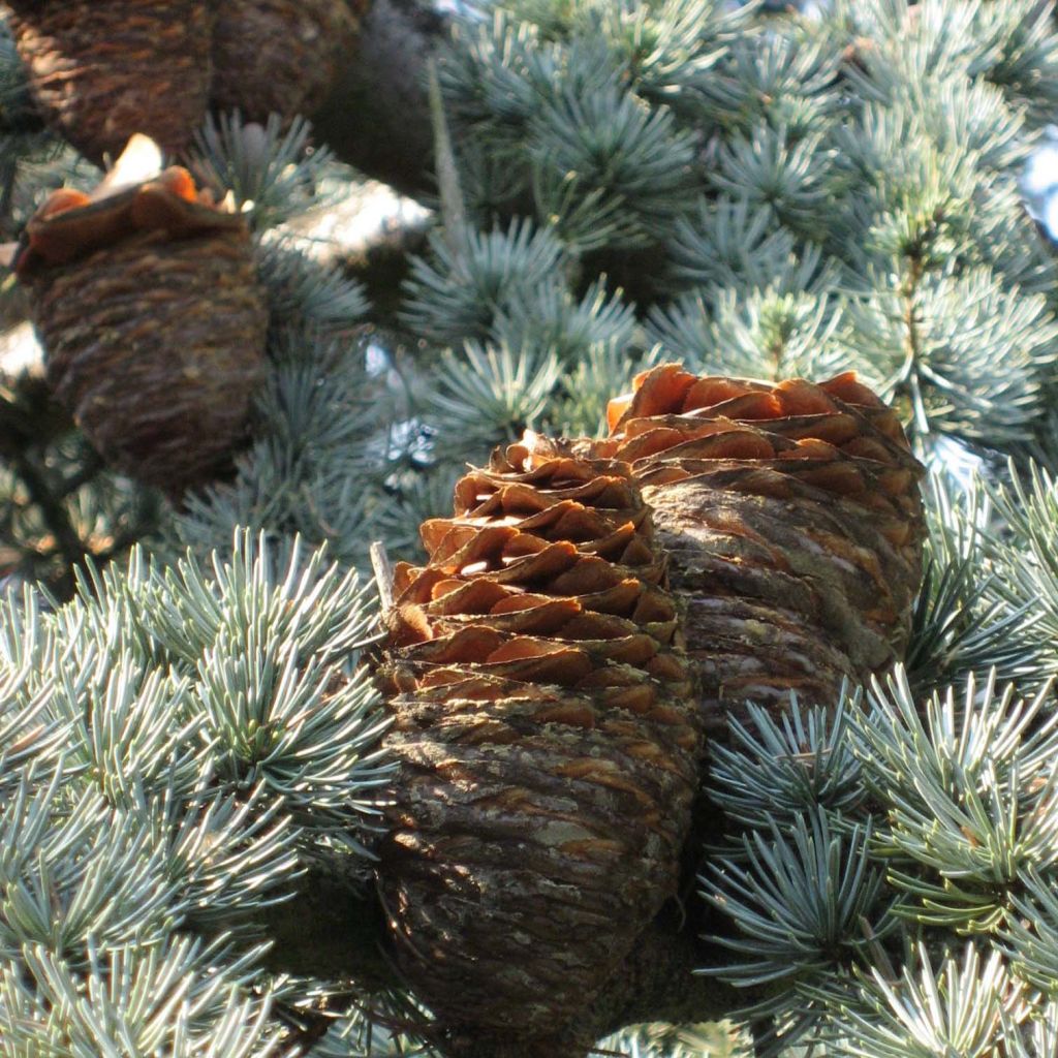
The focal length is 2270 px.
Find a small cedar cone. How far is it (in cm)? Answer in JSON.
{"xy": [778, 529], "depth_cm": 32.0}
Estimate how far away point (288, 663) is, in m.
0.297
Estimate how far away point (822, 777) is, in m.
0.294
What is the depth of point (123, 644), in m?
0.322
